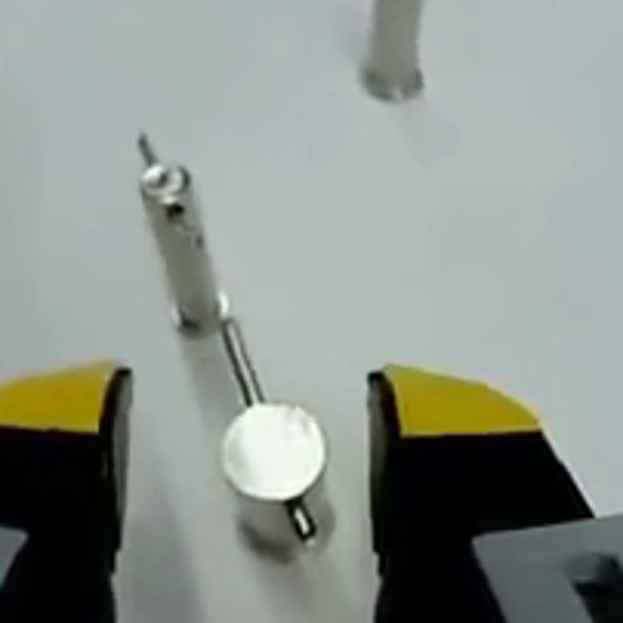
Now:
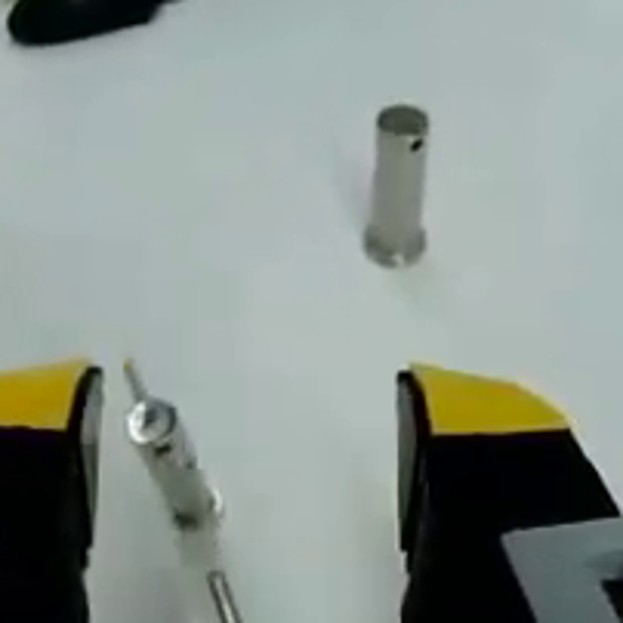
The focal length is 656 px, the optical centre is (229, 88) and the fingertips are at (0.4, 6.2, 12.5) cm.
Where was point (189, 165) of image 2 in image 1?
[194, 19]
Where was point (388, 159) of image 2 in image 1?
out of view
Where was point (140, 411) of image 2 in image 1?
[153, 173]
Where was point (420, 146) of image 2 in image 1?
out of view
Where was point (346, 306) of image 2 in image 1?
[346, 141]
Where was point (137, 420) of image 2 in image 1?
[150, 178]
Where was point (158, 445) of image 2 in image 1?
[169, 204]
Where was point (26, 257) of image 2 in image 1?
[35, 102]
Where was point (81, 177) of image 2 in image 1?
[89, 32]
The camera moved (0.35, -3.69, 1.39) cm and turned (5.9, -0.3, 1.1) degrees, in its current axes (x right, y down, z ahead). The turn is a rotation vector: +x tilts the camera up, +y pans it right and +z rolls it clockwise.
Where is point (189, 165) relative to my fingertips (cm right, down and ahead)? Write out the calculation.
Match in image 1: (194, 19)
Lens distortion: small
Corrected for the turn = (194, 19) rotated by (-5.9, 0.3, -1.1) degrees = (197, 87)
Parallax in y = 87 - 165 = -78 px
Pixels from centre = 87 - 88 = -1 px
Depth = (focal length * move down - pixels from centre * move ahead) / parallax = (656 * (-3.69) - (-1) * 1.39) / (-78) = (-2420.64 - (-1.39)) / (-78) = -2419.25 / (-78) = 31.0 cm
Right of the camera = (x - centre x) * depth / focal length = (189 - 229) * 31.0 / 656 = -1.9 cm
Down from the camera = (y - centre y) * depth / focal length = (165 - 88) * 31.0 / 656 = 3.6 cm
From the fingertips = (right, down, depth) - fingertips = (-1.9, 3.6, 31.0) - (0.4, 6.2, 12.5) = (-2.3, -2.6, 18.5) cm
Between the fingers? no
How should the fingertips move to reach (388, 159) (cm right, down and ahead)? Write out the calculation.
Match in image 1: out of view, so can't triangulate
Depth by eye ≈ 22.7 cm
Right of the camera = (x - centre x) * depth / focal length = (388 - 229) * 22.7 / 656 = 5.5 cm
Down from the camera = (y - centre y) * depth / focal length = (159 - 88) * 22.7 / 656 = 2.5 cm
From the fingertips = (right, down, depth) - fingertips = (5.5, 2.5, 22.7) - (0.4, 6.2, 12.5) = (5.1, -3.7, 10.2) cm
Between the fingers? no
